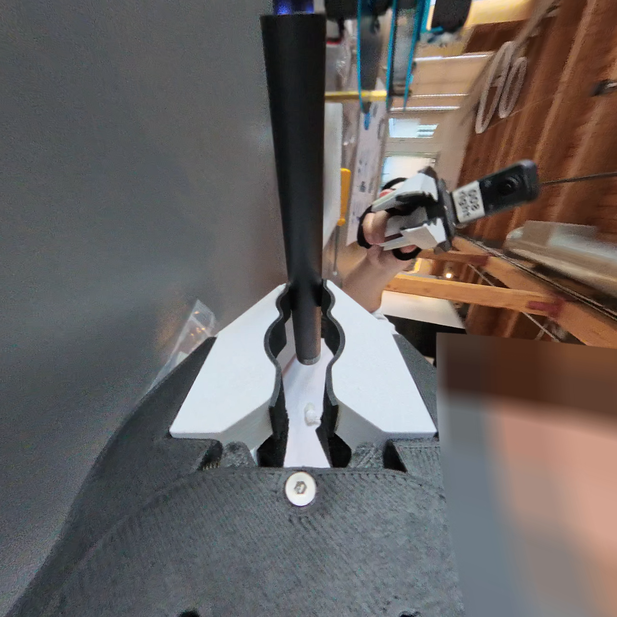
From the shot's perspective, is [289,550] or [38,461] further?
[38,461]

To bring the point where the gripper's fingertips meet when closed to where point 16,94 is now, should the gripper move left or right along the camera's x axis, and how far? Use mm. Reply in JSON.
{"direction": "left", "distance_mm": 62}

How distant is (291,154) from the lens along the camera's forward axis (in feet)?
0.26

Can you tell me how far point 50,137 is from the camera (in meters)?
0.06

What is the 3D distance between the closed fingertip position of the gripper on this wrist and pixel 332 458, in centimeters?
21.6

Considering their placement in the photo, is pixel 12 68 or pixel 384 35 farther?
pixel 384 35

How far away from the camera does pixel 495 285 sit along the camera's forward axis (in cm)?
449.0

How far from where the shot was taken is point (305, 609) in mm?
37

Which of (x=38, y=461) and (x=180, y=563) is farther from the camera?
(x=38, y=461)

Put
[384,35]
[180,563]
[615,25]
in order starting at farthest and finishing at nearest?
[615,25]
[384,35]
[180,563]

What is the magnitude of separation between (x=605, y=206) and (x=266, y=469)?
4530mm

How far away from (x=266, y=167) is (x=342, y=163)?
0.24 m

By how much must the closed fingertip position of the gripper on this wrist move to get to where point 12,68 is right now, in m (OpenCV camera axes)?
(-0.062, -0.036, -0.098)

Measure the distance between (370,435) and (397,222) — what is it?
0.30 metres

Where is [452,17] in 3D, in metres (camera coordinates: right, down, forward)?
(0.080, -0.161, 0.143)

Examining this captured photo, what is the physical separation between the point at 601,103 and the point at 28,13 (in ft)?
15.28

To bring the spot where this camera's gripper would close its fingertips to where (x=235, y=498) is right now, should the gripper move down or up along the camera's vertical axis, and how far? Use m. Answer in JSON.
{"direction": "down", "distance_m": 0.050}

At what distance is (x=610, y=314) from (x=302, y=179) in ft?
10.31

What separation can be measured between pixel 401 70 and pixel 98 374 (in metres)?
0.21

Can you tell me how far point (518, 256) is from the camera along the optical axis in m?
4.05

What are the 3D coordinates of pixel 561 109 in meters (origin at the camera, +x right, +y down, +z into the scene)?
(3.580, -2.808, 3.657)

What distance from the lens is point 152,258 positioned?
9.5cm

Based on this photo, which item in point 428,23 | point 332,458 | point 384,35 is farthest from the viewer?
point 332,458

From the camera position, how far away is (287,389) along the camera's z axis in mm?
298

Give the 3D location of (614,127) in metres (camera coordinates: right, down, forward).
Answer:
(3.263, -1.929, 2.763)

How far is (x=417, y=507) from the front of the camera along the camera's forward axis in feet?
0.16

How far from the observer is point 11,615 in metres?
0.04
